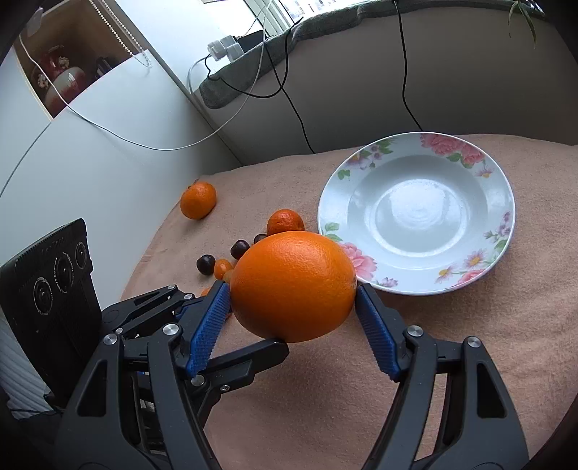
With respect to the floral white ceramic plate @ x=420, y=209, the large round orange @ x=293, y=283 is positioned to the left in the frame.
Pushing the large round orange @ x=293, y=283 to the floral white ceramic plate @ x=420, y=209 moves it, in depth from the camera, farther
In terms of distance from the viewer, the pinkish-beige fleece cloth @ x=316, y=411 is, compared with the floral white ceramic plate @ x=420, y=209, closer.
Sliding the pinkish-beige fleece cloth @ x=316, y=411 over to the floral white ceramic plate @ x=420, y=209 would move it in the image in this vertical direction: up.
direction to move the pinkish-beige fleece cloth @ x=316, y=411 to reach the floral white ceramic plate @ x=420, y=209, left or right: right
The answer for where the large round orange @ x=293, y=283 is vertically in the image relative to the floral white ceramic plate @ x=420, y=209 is down.
